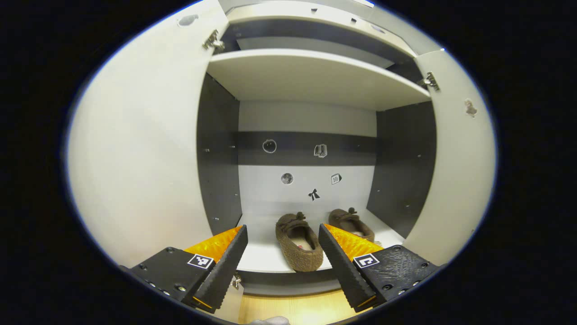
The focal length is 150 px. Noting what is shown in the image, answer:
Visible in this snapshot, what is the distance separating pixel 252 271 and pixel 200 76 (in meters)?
0.41

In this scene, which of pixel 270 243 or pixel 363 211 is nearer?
pixel 270 243

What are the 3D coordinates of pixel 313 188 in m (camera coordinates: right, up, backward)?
(0.089, -0.089, -0.470)

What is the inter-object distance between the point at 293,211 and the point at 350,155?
0.29 m

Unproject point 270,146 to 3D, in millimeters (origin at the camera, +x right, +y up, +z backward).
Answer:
(-52, 61, -432)

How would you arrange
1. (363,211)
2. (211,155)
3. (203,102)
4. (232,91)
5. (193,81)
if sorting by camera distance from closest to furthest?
(193,81) → (203,102) → (211,155) → (232,91) → (363,211)

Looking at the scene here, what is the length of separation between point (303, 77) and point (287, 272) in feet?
1.51

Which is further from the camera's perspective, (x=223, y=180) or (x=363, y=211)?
(x=363, y=211)

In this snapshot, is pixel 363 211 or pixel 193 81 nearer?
pixel 193 81

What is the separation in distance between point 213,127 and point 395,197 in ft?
1.71

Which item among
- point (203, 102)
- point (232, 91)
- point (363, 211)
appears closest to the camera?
point (203, 102)

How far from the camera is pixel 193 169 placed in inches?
6.34

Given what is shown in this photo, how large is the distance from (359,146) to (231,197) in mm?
456

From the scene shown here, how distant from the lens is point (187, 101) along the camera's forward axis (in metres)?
0.13

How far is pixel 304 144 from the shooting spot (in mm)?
440

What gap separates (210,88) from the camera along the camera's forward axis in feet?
0.65

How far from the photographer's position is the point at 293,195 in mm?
468

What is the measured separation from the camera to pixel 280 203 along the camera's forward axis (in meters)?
0.47

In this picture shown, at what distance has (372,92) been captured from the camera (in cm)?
26.5

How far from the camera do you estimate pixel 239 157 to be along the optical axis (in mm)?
430

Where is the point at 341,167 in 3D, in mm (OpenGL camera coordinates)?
(183, -11, -466)

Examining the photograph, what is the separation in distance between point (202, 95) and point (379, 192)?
577 millimetres

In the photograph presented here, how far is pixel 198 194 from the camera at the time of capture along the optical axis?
168mm
